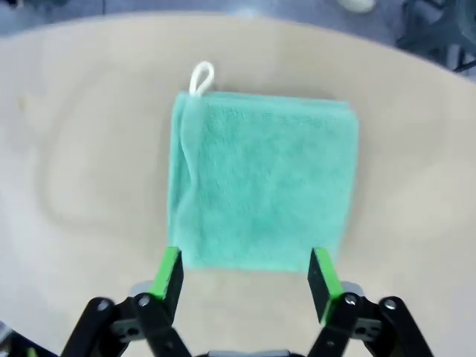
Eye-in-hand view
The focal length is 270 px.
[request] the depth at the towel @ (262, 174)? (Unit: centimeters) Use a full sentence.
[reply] Looking through the camera, the towel @ (262, 174) is about 24.3 centimeters away.
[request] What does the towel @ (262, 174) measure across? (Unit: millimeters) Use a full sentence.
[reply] Width-wise, the towel @ (262, 174) comes in at 177 millimeters.
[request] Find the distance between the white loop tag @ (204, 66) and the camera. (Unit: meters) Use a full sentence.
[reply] Seen from the camera, the white loop tag @ (204, 66) lies at a depth of 0.240 meters.
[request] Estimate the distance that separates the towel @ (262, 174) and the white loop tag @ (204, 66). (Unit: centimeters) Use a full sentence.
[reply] The vector from the towel @ (262, 174) to the white loop tag @ (204, 66) has a length of 11.7 centimeters.
